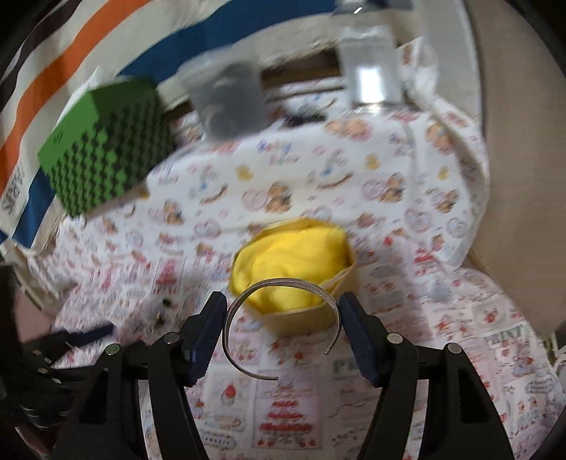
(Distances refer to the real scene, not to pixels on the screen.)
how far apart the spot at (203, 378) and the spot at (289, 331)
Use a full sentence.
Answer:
The real-world distance between the spot at (203, 378) and the spot at (289, 331) is approximately 94 millimeters.
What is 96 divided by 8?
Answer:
96 divided by 8 is 12.
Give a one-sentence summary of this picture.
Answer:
A black two-fingered gripper is in front of a surface covered with patterned cloth, where a box holding something yellow sits.
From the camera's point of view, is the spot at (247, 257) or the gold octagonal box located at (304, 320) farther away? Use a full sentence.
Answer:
Looking at the gold octagonal box located at (304, 320) and the spot at (247, 257), the one further back is the spot at (247, 257).
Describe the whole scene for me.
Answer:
A pale cloth with a busy printed pattern is spread over a surface and rises up at the back, with a box holding something yellow in the middle. A green container stands at the left, and greyish, see-through containers are near the top, with a striped area behind them. Black gripper parts and a thin curved wire appear in the foreground.
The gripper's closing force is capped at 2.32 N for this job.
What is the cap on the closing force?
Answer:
It is 2.32 N.
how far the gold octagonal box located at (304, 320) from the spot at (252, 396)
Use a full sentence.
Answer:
The segment joining the gold octagonal box located at (304, 320) and the spot at (252, 396) has a length of 80 millimeters.
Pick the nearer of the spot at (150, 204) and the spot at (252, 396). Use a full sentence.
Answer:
In this photo, of the spot at (150, 204) and the spot at (252, 396), the one closer to the camera is the spot at (252, 396).
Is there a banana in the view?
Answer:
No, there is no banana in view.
